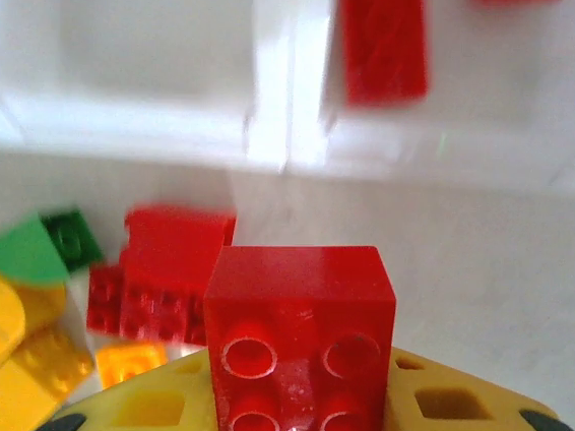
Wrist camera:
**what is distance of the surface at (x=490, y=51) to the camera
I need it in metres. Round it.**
0.18 metres

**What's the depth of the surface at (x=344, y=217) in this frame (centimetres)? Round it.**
19 centimetres

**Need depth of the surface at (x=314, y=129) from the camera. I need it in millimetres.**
140 millimetres

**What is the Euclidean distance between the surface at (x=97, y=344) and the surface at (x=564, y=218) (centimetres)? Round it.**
24 centimetres

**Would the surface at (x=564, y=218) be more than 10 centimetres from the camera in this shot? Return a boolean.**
true

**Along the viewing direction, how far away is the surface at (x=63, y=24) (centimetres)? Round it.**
18 centimetres

